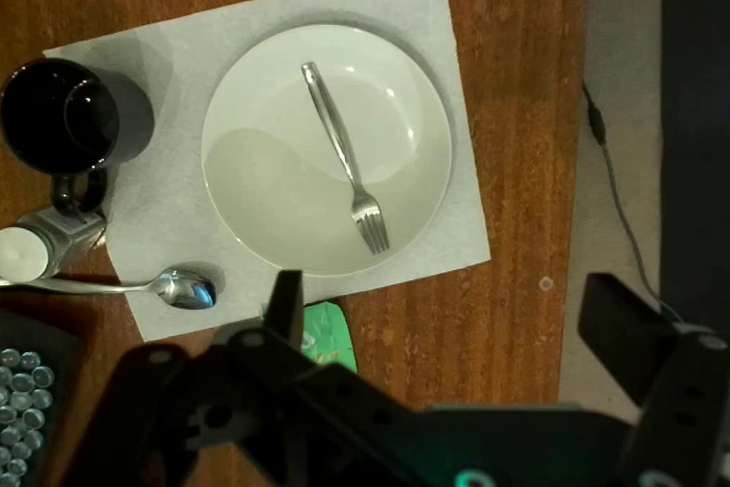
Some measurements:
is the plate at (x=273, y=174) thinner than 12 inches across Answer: Yep
